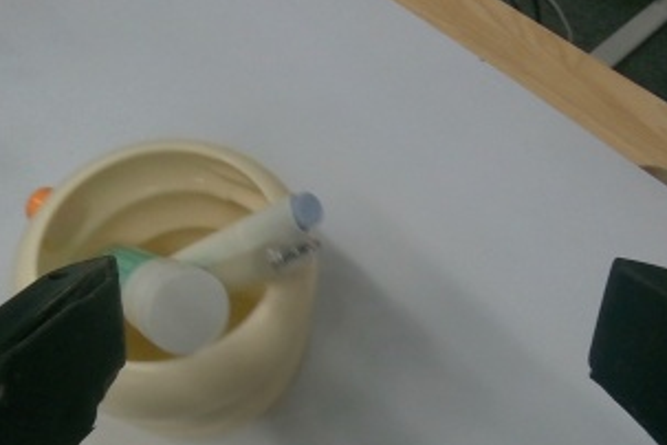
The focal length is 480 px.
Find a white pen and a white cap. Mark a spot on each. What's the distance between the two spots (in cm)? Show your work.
White pen: pixel (249, 236), depth ≈ 14.9 cm
White cap: pixel (172, 305), depth ≈ 13.6 cm
Difference across the image ≈ 2.8 cm
Depth difference = 14.9 - 13.6 = 1.3 cm
Total distance = √(difference across the image² + depth difference²) = √(2.8² + 1.3²) = 3.1 cm
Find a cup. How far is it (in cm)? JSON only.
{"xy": [216, 375], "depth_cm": 14.3}
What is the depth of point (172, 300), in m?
0.136
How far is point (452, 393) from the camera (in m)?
0.236
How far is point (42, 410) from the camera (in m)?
0.065
